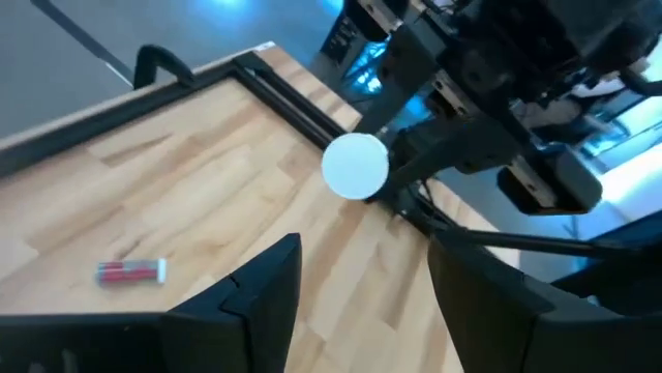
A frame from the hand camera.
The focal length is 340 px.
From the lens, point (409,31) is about 16.6 cm away.
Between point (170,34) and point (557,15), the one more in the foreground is point (557,15).
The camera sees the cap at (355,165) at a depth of 12.9 cm.
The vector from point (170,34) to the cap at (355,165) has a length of 215.1 cm.
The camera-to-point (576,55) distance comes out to 13.9 cm.
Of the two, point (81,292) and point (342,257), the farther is point (342,257).
